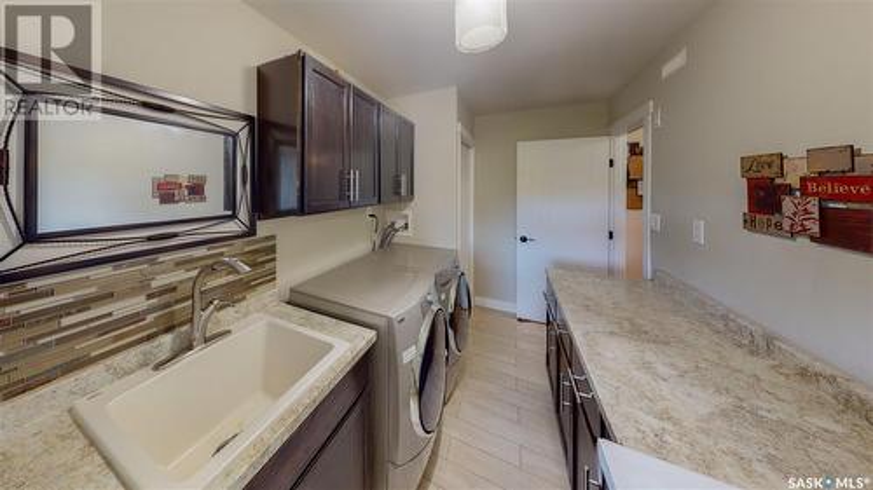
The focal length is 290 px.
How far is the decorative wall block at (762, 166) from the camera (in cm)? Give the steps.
Edges: (739, 165), (783, 164)
Real size ≈ 17.2 cm
Size in the image = √((783 - 739)² + (165 - 164)²) = 44 px
Depth = focal length · real size / size in the image = 290 · 17.2 / 44 = 113.4 cm
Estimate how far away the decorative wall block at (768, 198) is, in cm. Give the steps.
Edges: (746, 190), (791, 190)
Real size ≈ 17.4 cm
Size in the image = 791 - 746 = 45 px
Depth = focal length · real size / size in the image = 290 · 17.4 / 45 = 112.1 cm
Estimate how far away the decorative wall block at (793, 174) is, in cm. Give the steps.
Edges: (794, 156), (794, 188)
Real size ≈ 11.4 cm
Size in the image = 188 - 156 = 32 px
Depth = focal length · real size / size in the image = 290 · 11.4 / 32 = 103.3 cm
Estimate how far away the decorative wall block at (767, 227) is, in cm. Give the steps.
Edges: (742, 227), (792, 234)
Real size ≈ 19.3 cm
Size in the image = √((792 - 742)² + (234 - 227)²) = 50 px
Depth = focal length · real size / size in the image = 290 · 19.3 / 50 = 111.9 cm
